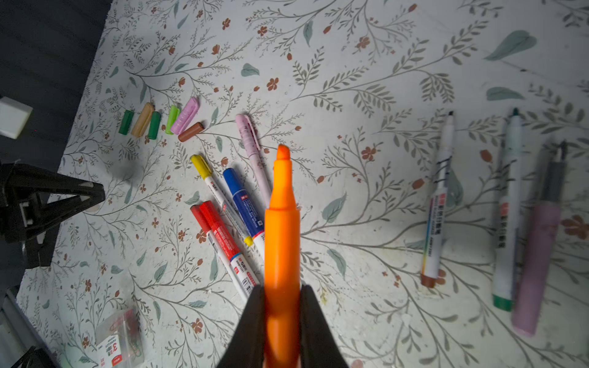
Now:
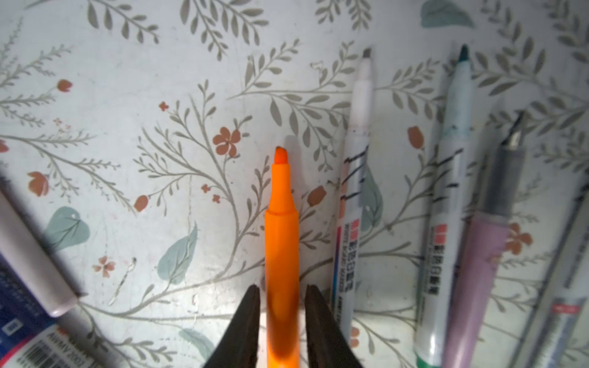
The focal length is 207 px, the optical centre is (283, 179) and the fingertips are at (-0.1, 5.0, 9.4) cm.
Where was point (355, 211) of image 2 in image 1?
[442, 189]
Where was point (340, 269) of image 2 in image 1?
[432, 220]
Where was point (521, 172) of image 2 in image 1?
[564, 175]
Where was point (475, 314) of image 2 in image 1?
[539, 267]
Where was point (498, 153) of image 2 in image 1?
[548, 165]
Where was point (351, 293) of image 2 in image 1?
[439, 236]
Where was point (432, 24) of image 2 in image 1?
[494, 98]
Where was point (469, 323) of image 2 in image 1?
[535, 274]
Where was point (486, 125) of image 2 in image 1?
[541, 151]
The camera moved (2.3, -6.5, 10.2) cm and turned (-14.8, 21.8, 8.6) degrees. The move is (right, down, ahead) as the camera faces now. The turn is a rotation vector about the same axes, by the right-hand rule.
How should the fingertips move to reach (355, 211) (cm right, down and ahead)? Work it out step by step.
Match in image 1: (442, 189)
Lens distortion: small
With the camera's turn undone = (442, 189) rotated by (14.8, -21.8, -8.6) degrees = (340, 122)
Shift in y = 122 - 211 = -89 px
Pixels from centre = 122 - 179 = -57 px
Depth = (focal length · move down - pixels from centre · move ahead) / shift = (207 · (-6.5) - (-57) · 10.2) / (-89) = (-1345.5 - (-581.4)) / (-89) = -764.1 / (-89) = 8.6 cm
Right of the camera = (x - centre x) · depth / focal length = (355 - 283) · 8.6 / 207 = 3.0 cm
Down from the camera = (y - centre y) · depth / focal length = (211 - 179) · 8.6 / 207 = 1.3 cm
From the fingertips = (right, down, depth) - fingertips = (3.0, 1.3, 8.6) - (-0.1, 5.0, 9.4) = (3.1, -3.7, -0.8) cm
Between the fingers? no
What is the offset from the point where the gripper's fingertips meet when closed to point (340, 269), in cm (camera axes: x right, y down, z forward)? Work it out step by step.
Match in image 1: (432, 220)
Lens distortion: small
With the camera's turn undone = (432, 220) rotated by (14.8, -21.8, -8.6) degrees = (334, 150)
Shift in y = 150 - 269 = -119 px
Pixels from centre = 150 - 179 = -29 px
Depth = (focal length · move down - pixels from centre · move ahead) / shift = (207 · (-6.5) - (-29) · 10.2) / (-119) = (-1345.5 - (-295.8)) / (-119) = -1049.7 / (-119) = 8.8 cm
Right of the camera ≈ 2.4 cm
Down from the camera ≈ 3.6 cm
From the fingertips = (right, down, depth) - fingertips = (2.4, 3.6, 8.8) - (-0.1, 5.0, 9.4) = (2.5, -1.4, -0.6) cm
Between the fingers? maybe
